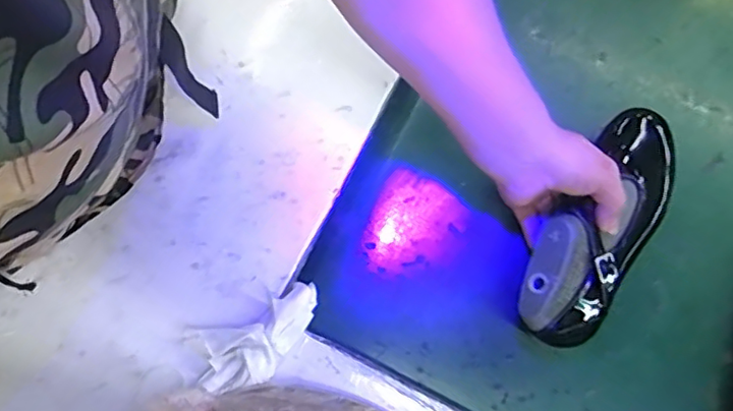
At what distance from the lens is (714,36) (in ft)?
2.174

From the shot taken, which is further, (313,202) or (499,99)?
(313,202)

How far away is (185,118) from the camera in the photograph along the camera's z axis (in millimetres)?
576

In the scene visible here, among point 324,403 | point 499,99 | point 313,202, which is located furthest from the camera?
point 313,202

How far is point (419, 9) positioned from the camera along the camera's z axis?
354mm

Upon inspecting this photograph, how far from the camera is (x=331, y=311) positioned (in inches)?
23.04

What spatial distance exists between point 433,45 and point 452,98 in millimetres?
43

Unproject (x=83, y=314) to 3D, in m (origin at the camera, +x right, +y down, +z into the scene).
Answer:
(-0.253, 0.098, 0.544)

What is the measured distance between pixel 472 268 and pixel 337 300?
0.449ft

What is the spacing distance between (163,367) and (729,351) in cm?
53.1

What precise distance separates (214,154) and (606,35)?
1.458 ft

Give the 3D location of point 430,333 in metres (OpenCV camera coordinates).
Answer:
(0.061, 0.123, 0.586)

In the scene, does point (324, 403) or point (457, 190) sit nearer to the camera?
point (324, 403)

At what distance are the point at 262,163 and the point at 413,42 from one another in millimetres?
241

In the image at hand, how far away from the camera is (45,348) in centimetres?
54.9

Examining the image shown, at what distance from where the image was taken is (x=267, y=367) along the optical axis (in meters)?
0.506

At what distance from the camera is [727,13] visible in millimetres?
665

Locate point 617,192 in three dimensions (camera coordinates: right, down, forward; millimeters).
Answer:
(208, -11, 504)

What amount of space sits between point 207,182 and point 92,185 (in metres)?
0.236

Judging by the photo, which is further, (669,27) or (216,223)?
(669,27)

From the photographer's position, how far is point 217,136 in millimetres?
573

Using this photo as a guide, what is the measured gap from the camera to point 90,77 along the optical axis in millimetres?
275

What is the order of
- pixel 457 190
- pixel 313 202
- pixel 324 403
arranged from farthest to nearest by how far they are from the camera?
pixel 457 190
pixel 313 202
pixel 324 403
